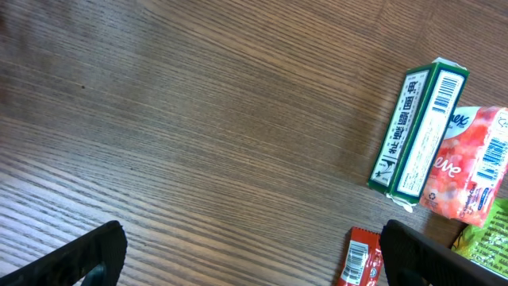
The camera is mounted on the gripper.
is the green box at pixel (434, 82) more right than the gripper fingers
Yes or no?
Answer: Yes.
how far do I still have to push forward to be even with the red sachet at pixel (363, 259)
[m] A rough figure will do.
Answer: Approximately 0.07 metres.
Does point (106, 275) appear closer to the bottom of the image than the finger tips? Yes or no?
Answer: Yes.
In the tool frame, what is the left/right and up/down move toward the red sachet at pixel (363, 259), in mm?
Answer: Right: 88 millimetres and down: 100 millimetres.
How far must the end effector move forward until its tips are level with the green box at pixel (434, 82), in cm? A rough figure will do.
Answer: Approximately 10 centimetres.
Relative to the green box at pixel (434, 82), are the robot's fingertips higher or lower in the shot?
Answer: Lower.
